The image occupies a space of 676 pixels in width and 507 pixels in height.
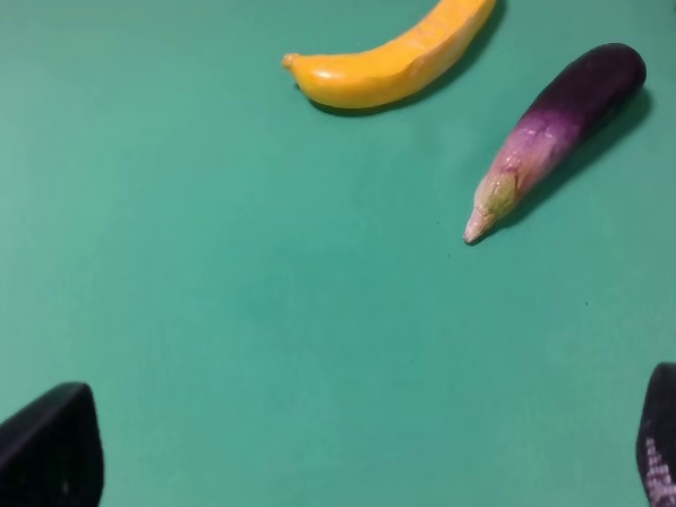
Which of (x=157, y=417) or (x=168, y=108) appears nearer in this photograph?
(x=157, y=417)

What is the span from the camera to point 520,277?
402mm

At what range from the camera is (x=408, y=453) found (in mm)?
352

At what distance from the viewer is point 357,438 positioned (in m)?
0.36

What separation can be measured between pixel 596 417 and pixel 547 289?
76mm

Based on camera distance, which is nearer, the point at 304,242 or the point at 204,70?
the point at 304,242

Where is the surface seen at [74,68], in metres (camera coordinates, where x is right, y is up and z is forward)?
(-0.193, 0.135, 0.506)

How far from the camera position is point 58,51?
516mm

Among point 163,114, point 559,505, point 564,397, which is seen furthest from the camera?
point 163,114

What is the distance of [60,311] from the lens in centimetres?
40.1

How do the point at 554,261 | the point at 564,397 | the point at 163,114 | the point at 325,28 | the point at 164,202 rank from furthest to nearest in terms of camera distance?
the point at 325,28
the point at 163,114
the point at 164,202
the point at 554,261
the point at 564,397

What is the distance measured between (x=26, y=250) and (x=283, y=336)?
171 mm

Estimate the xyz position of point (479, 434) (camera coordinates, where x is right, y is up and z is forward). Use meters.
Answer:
(0.073, -0.093, 0.356)

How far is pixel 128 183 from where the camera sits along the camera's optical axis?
1.472 feet

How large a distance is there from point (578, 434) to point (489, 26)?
1.000 feet

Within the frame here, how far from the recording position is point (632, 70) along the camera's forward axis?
436 mm

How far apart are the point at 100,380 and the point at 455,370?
7.62 inches

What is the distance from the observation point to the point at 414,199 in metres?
0.43

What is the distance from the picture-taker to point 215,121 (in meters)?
0.47

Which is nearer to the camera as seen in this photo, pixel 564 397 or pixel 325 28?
pixel 564 397

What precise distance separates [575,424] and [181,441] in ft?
0.67

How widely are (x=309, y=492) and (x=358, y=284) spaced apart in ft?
0.39

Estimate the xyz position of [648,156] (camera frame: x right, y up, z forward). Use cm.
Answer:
(19.8, 6.2, 44.6)
